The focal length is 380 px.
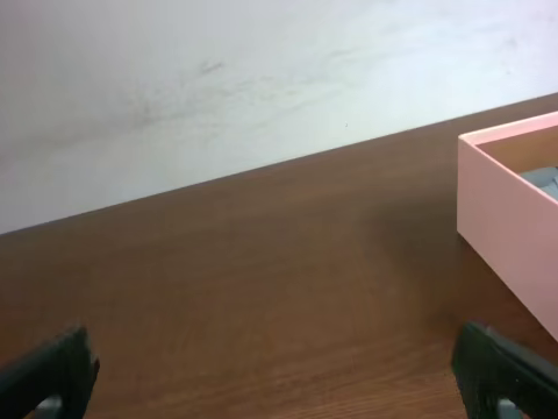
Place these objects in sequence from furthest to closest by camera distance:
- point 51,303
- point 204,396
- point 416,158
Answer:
point 416,158
point 51,303
point 204,396

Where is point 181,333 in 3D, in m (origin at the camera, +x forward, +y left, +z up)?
(0.342, 0.088, -0.113)

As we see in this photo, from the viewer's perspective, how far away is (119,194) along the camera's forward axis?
2.048 ft

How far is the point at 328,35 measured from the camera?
0.537m

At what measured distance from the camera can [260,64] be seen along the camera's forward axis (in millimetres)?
548

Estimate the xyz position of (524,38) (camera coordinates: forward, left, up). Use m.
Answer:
(0.563, -0.370, 0.256)

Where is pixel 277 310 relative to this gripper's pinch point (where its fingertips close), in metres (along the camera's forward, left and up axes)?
(0.245, 0.000, -0.057)

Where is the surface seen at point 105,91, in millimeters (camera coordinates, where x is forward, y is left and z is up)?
(546, 253, 172)

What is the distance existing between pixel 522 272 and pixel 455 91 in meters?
0.403

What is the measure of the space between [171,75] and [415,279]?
0.432 meters

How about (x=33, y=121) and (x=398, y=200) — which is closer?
(x=398, y=200)

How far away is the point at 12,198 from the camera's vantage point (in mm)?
611

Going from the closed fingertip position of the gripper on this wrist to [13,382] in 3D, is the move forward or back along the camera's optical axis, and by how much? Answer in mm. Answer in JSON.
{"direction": "back", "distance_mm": 28}

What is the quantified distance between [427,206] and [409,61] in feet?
0.859

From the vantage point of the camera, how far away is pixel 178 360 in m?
0.317

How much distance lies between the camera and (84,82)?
537 millimetres

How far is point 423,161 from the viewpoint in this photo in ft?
1.676

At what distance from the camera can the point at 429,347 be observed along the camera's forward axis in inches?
10.75

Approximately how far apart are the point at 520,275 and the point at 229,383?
0.763 feet

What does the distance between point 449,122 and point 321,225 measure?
0.315m

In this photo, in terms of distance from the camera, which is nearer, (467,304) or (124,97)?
(467,304)

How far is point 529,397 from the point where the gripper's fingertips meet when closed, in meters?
0.054

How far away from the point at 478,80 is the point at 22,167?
0.727 metres

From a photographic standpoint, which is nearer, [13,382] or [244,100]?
[13,382]

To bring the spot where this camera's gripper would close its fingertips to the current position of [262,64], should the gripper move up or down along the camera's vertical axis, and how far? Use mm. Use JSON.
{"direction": "up", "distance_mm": 244}

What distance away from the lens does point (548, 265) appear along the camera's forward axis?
24.1cm

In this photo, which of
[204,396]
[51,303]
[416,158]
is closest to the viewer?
[204,396]
